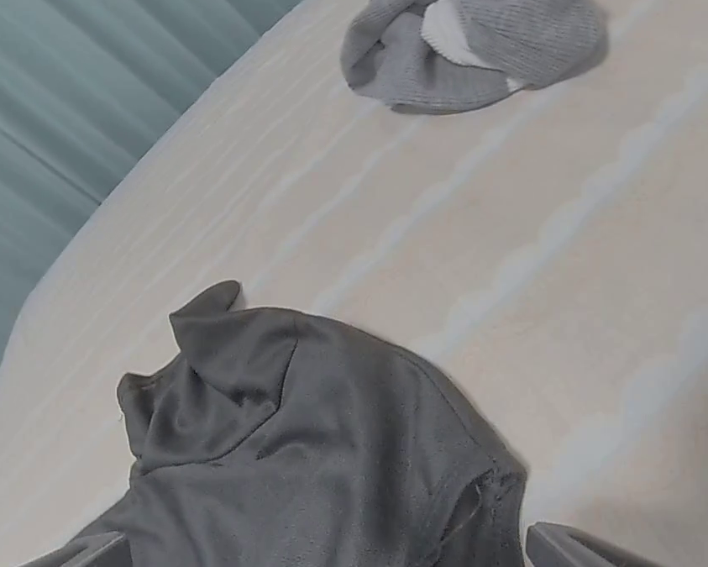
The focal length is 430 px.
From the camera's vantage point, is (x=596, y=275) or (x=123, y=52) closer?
(x=596, y=275)

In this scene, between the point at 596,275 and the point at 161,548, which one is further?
the point at 161,548

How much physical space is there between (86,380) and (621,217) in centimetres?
49.2

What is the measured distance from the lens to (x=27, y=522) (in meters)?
0.333

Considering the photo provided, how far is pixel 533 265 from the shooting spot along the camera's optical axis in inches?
7.09

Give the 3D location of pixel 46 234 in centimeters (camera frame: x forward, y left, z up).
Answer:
(138.0, 112.9, 19.9)

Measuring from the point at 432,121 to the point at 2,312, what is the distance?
1.937 meters

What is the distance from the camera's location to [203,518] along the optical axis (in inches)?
7.97

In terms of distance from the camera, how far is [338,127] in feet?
1.216

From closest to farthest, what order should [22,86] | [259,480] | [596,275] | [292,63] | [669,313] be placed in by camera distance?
[669,313] < [596,275] < [259,480] < [292,63] < [22,86]

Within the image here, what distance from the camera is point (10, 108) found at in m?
1.107

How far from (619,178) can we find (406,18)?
0.228 m

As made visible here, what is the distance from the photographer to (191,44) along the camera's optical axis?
1.214 metres

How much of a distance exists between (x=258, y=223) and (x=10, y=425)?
58.9 centimetres

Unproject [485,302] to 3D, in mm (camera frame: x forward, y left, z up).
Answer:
(184, -57, -8)

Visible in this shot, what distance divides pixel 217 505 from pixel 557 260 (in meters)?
0.201

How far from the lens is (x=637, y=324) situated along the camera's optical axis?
0.459 feet

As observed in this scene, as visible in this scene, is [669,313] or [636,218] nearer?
[669,313]

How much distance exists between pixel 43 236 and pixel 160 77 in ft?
2.403

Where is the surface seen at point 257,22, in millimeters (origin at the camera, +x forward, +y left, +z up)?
(1239, 288, 823)

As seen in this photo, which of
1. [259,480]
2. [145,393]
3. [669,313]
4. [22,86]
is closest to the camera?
[669,313]

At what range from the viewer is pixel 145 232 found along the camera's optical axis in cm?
58.2

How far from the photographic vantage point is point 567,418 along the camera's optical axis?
0.451 ft
